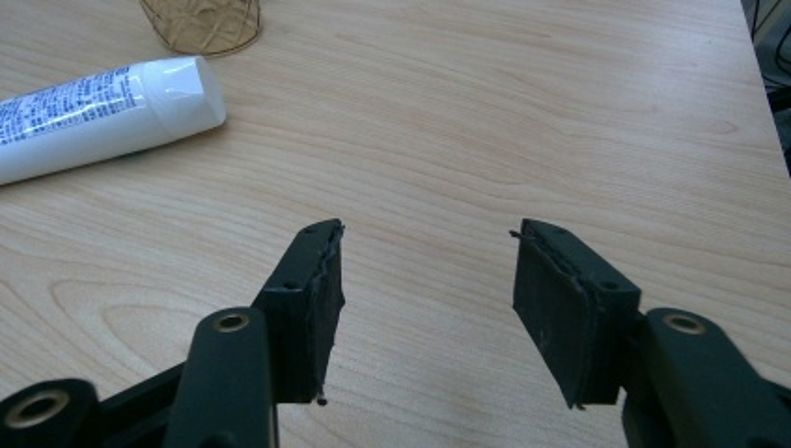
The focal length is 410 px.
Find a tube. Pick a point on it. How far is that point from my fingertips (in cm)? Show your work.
Where the fingertips would meet: pixel (426, 247), depth ≈ 11.2 cm
Tube: pixel (133, 107), depth ≈ 18.8 cm
Ahead = object depth − fingertip depth = 18.8 − 11.2 = 7.6 cm
Right of the fingertips ≈ -13.1 cm
Down from the fingertips ≈ -6.1 cm
Straight-line distance = √(ahead² + right² + down²) = √(7.6² + (-13.1)² + (-6.1)²) = 16.3 cm
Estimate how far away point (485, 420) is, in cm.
13.6
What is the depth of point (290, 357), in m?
0.073
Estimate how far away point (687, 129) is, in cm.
22.8
